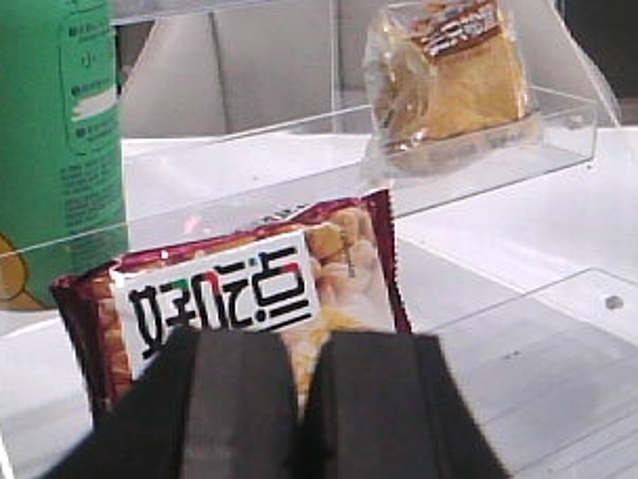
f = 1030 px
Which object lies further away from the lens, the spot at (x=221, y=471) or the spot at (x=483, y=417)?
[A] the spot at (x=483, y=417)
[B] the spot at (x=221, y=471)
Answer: A
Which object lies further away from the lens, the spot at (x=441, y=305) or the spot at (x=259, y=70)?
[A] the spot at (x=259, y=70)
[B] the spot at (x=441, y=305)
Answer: A
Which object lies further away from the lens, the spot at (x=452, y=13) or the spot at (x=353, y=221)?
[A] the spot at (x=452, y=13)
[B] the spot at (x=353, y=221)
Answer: A
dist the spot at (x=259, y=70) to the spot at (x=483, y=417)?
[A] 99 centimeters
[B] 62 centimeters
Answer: B
